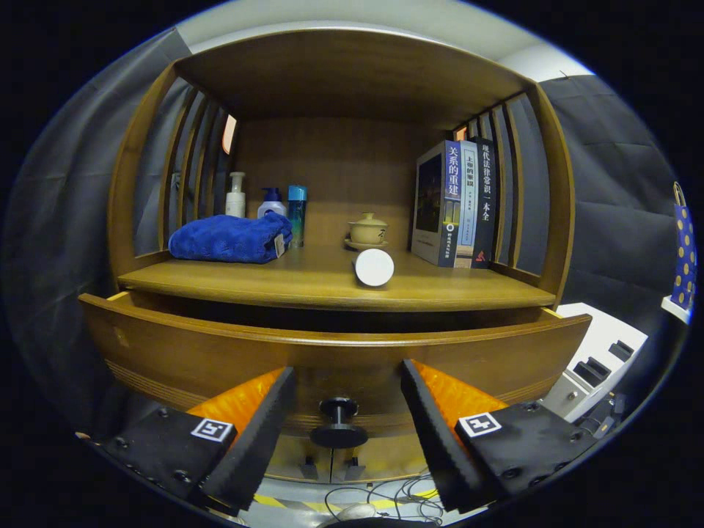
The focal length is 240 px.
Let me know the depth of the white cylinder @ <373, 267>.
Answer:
24.4 centimeters.
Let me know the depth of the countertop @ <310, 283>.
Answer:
24.9 centimeters.
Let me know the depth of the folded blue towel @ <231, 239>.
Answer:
31.0 centimeters.
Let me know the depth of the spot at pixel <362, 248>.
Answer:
50.9 centimeters.
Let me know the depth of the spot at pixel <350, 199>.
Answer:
57.0 centimeters.
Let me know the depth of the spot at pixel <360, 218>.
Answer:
58.4 centimeters.
